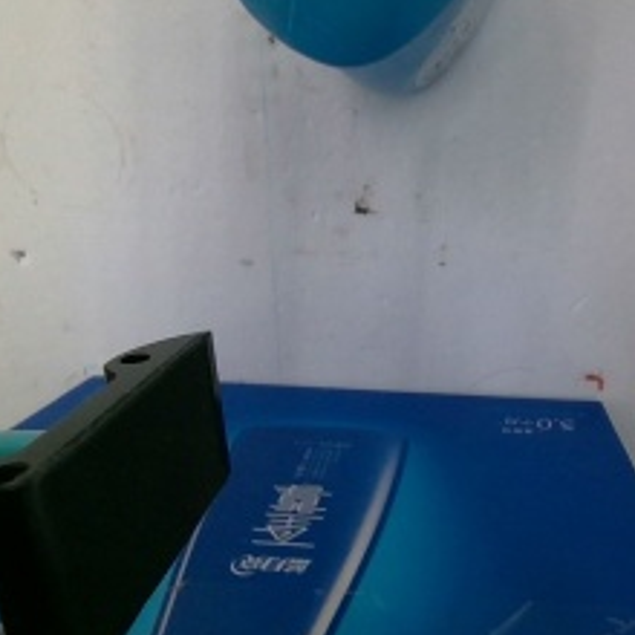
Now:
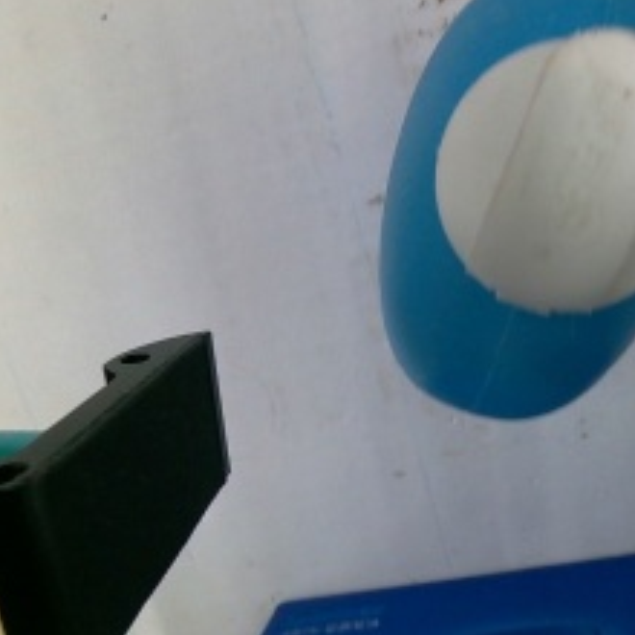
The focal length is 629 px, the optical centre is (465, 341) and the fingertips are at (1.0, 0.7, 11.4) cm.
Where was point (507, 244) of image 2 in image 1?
out of view
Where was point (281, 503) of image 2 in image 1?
[114, 268]
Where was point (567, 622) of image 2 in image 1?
[381, 428]
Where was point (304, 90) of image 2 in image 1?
out of view
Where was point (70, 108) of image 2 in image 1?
out of view
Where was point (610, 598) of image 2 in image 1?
[429, 420]
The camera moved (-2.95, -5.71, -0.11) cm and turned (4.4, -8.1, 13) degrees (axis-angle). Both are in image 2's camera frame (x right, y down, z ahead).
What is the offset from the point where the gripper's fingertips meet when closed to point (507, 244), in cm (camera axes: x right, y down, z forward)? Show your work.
In image 1: out of view, so can't triangulate
Depth ≈ 11.3 cm
Right of the camera = (x - centre x) × depth / focal length = (507 - 465) × 11.3 / 629 = 0.8 cm
Down from the camera = (y - centre y) × depth / focal length = (244 - 341) × 11.3 / 629 = -1.7 cm
Offset = (right, down, depth) - fingertips = (0.8, -1.7, 11.3) - (1.0, 0.7, 11.4) = (-0.2, -2.4, -0.1) cm
Is that point where the fingertips would close? no
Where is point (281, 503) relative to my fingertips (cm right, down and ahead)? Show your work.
In image 1: (114, 268)
Lens distortion: small
Without the rotation = (114, 268) rotated by (-4.4, 8.1, -13) degrees = (221, 385)
Parallax in y = 385 - 503 = -118 px
Pixels from centre = 385 - 341 = 44 px
Depth = (focal length × move down - pixels from centre × move ahead) / parallax = (629 × (-5.71) - 44 × (-0.11)) / (-118) = (-3591.59 - (-4.84)) / (-118) = -3586.75 / (-118) = 30.4 cm
Right of the camera = (x - centre x) × depth / focal length = (281 - 465) × 30.4 / 629 = -8.9 cm
Down from the camera = (y - centre y) × depth / focal length = (503 - 341) × 30.4 / 629 = 7.8 cm
Offset = (right, down, depth) - fingertips = (-8.9, 7.8, 30.4) - (1.0, 0.7, 11.4) = (-9.9, 7.1, 19.0) cm
Is that point where the fingertips would close? no
